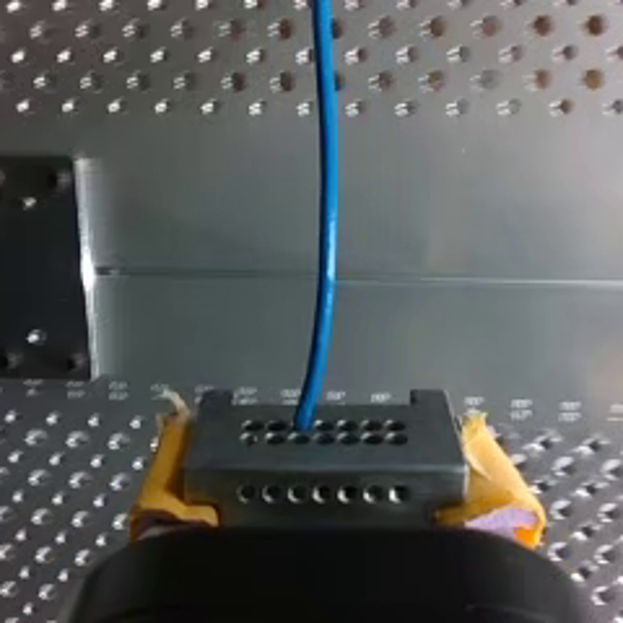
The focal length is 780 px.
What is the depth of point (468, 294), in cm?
32.8
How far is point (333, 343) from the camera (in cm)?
34.0
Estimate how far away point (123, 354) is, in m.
0.353
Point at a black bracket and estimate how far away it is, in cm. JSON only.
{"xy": [24, 240], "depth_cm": 34.3}
